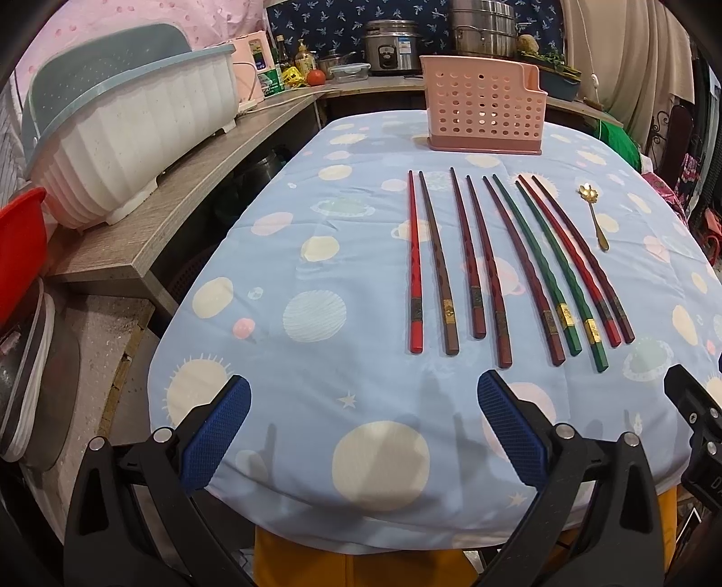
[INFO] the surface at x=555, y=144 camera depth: 36.2 centimeters
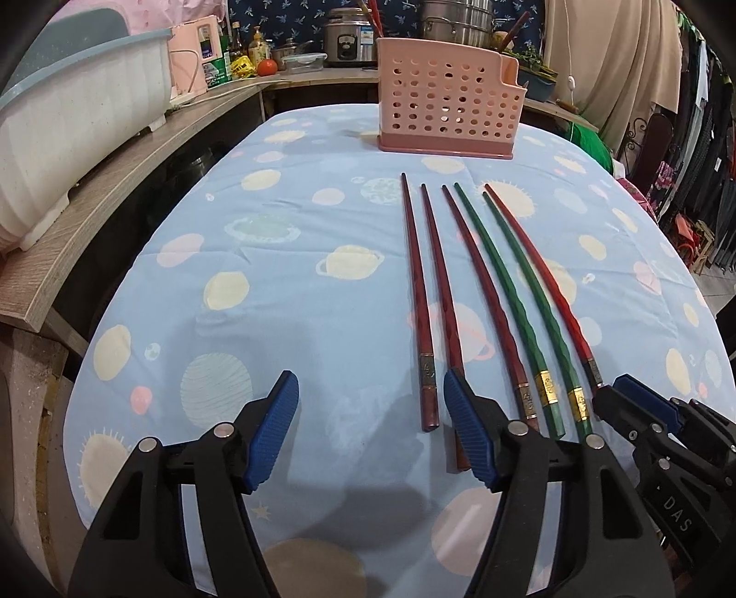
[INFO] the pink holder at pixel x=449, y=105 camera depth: 26.3 centimeters
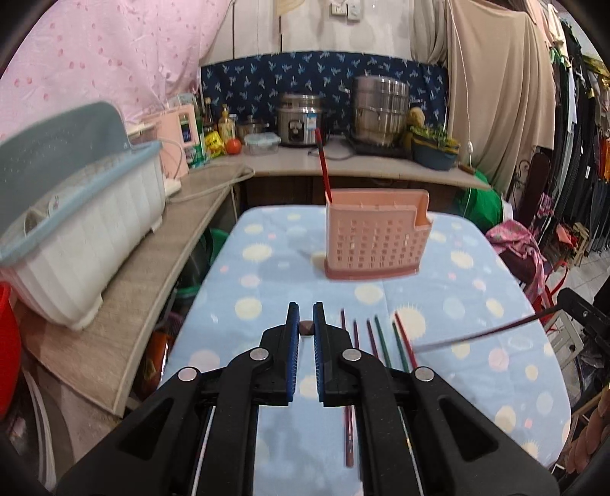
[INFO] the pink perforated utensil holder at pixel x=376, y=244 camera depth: 37.5 centimeters
